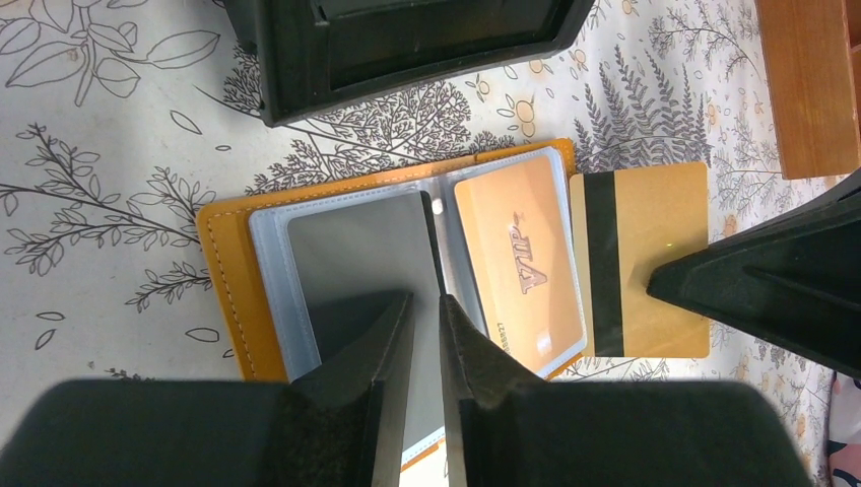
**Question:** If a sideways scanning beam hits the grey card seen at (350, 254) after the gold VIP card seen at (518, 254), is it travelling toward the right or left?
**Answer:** left

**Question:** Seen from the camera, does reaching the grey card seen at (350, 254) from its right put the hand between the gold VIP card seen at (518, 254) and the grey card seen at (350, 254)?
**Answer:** yes

